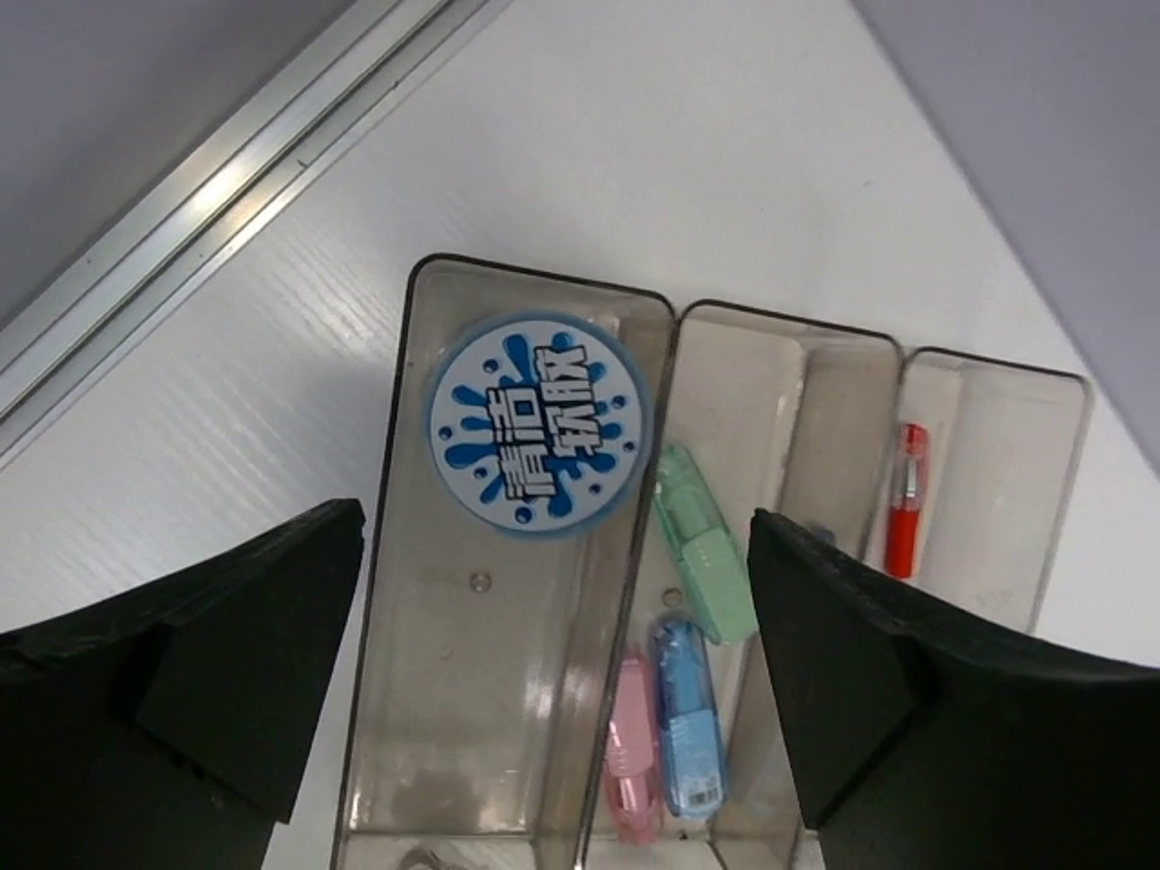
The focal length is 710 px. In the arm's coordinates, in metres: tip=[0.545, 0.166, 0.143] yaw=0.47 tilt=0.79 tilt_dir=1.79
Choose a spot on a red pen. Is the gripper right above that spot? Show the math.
Red pen: pixel (908, 493)
Spot straight below the gripper: (515, 481)
Offset right in the picture: about 0.177 m
Offset up in the picture: about -0.023 m
Picture right, in the arm's axes = (cos(yaw), sin(yaw)) = (cos(0.47), sin(0.47)) = (0.892, 0.453)
Picture up, in the arm's axes = (-sin(yaw), cos(yaw)) = (-0.453, 0.892)
Move = offset right * picture right + offset up * picture up = 0.177 * (0.892, 0.453) + (-0.023) * (-0.453, 0.892) = (0.168, 0.060) m
Goal = tip + move = (0.545, 0.166) + (0.168, 0.060) = (0.713, 0.226) m
Length of the move = sqrt(0.168^2 + 0.060^2) = 0.178 m
Lined up (within 0.02 m)? 0.178 >= 0.02, so no
